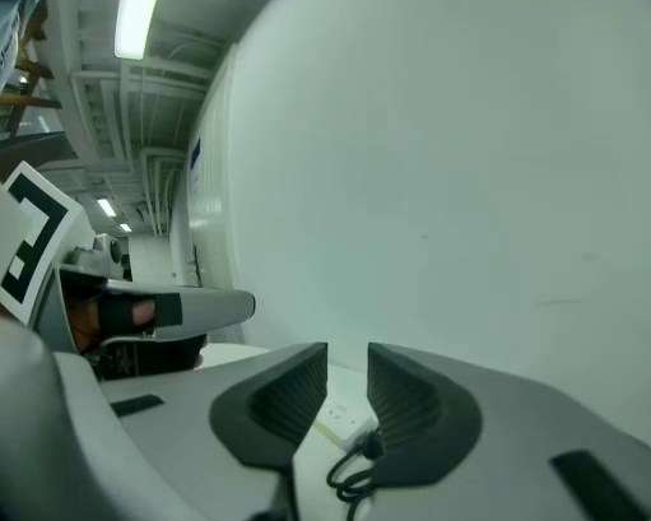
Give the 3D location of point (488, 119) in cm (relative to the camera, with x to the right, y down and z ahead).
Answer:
(15.6, -13.9, 12.1)

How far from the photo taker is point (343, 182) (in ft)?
0.874

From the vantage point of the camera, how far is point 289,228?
381mm

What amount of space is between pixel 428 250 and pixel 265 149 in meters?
0.423

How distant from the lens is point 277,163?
384 millimetres

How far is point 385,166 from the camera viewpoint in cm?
21.5

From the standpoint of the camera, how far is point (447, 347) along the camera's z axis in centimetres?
19.4

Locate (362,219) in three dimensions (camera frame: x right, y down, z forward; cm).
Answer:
(5.0, -5.5, 25.4)

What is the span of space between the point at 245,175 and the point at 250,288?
335 millimetres

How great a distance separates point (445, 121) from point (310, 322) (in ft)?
1.294

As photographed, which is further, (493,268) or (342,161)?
(342,161)

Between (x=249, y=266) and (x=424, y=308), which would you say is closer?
(x=424, y=308)

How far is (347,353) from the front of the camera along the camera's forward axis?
1.060 ft

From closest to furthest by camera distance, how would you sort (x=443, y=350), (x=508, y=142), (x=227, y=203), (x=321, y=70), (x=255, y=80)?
1. (x=508, y=142)
2. (x=443, y=350)
3. (x=321, y=70)
4. (x=255, y=80)
5. (x=227, y=203)

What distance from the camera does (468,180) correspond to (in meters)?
0.151

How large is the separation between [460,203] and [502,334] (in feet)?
0.479

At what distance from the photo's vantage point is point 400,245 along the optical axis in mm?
220

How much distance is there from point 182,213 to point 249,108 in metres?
1.539

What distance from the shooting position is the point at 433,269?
19.4 centimetres

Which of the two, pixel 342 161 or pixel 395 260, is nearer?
pixel 395 260

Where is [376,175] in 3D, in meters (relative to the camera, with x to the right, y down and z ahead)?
(0.064, -0.109, 0.226)

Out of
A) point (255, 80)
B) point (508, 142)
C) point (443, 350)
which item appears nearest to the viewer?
point (508, 142)

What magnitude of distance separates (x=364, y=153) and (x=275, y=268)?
0.315 metres
